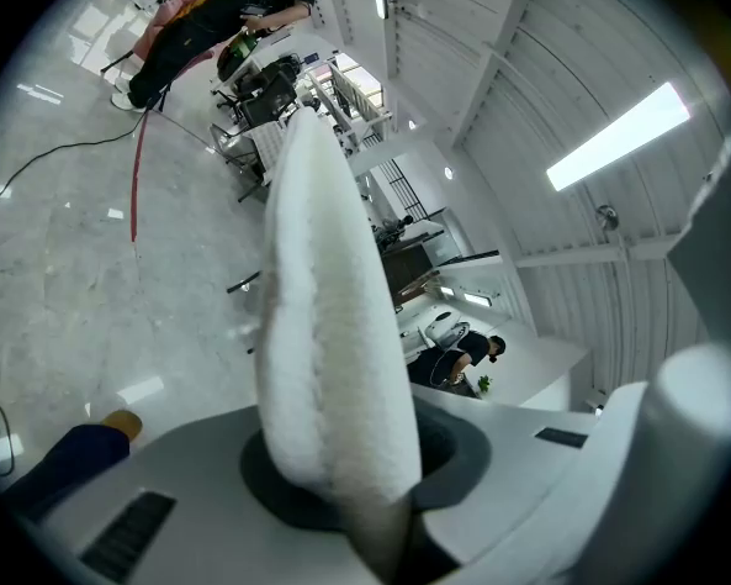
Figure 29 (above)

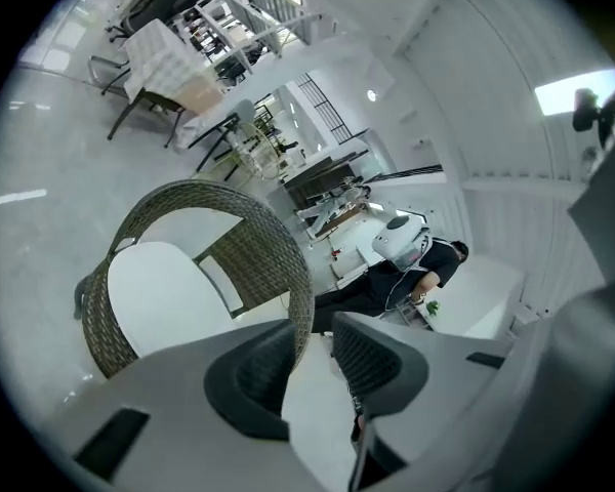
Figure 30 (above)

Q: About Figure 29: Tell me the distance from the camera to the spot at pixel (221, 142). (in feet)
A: 4.1
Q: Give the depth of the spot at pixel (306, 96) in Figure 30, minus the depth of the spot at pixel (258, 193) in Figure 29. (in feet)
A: 8.8
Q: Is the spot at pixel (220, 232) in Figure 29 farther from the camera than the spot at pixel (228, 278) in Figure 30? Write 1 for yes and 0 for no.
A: 1
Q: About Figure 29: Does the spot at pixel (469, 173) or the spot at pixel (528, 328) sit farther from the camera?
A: spot at pixel (528, 328)
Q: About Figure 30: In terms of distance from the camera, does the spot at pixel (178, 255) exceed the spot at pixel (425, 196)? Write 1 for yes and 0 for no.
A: 0
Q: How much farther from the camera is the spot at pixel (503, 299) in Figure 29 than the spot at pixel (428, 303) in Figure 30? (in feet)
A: 4.7
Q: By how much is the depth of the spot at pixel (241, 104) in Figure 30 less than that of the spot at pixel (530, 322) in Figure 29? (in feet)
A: 3.9
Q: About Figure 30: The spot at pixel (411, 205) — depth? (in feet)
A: 9.9
